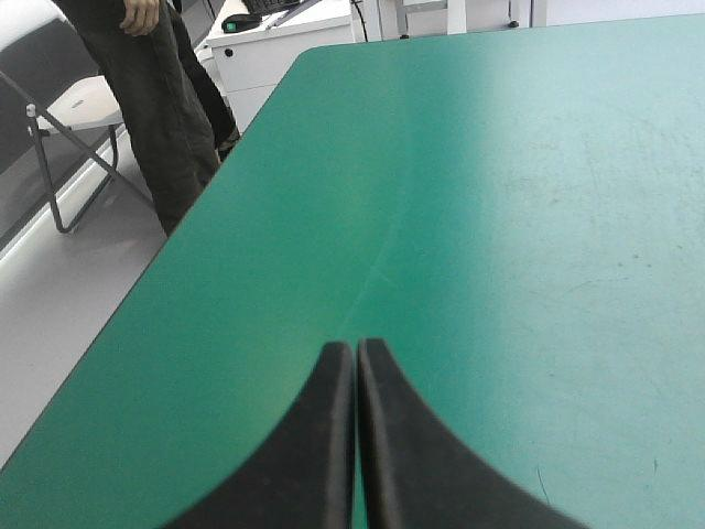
Estimate the distance that separates point [392, 93] and point [495, 411].
[A] 20 cm [B] 42 cm [C] 92 cm
Answer: B
Out of point [392, 93] and point [495, 411], which one is the farther away?
[A] point [392, 93] [B] point [495, 411]
Answer: A
Less than 20 cm between the lens and point [702, 423]?
[A] Yes [B] No
Answer: B
Guess how far point [132, 206] is from the lens.
[A] 454 cm [B] 2025 cm [C] 215 cm [D] 959 cm
Answer: C
How far off is point [39, 381] from point [132, 206]?
[A] 40 cm [B] 81 cm
Answer: B
I want to know how far point [39, 381] is from the camera.
[A] 33 cm [B] 55 cm [C] 92 cm [D] 152 cm
Answer: D
Point [321, 463] from point [702, 423], distance?
[A] 29 cm [B] 46 cm [C] 73 cm [D] 115 cm
Answer: A
